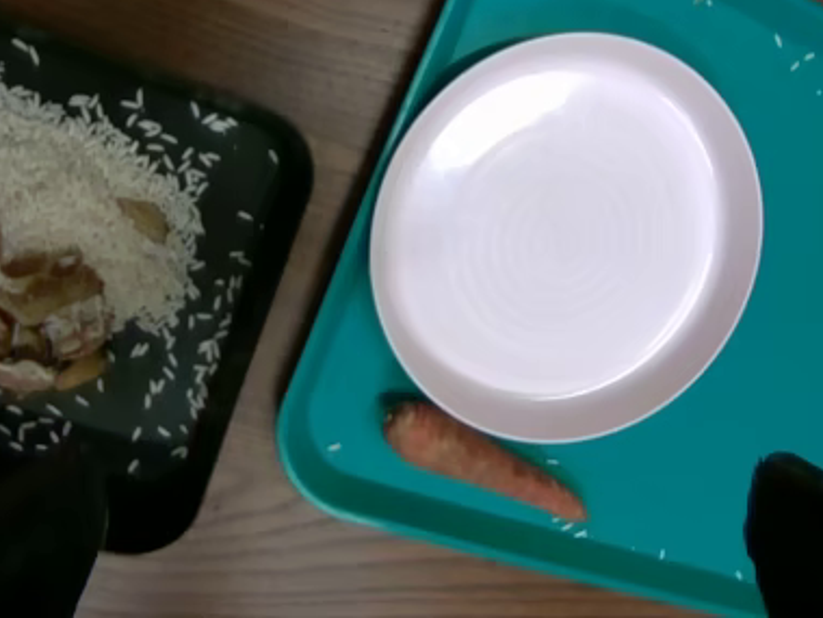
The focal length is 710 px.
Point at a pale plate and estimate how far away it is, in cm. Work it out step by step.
Pixel: (568, 237)
Edge pixels: (566, 35), (566, 441)
Size in the image = 441 − 35 = 406 px
True size ≈ 19.0 cm
Distance from the camera = focal length × true size / size in the image = 710 × 19.0 / 406 = 33.2 cm
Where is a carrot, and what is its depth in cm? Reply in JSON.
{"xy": [434, 441], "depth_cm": 31.2}
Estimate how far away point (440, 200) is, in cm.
31.3
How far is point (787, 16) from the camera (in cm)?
32.8
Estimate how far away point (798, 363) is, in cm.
37.7
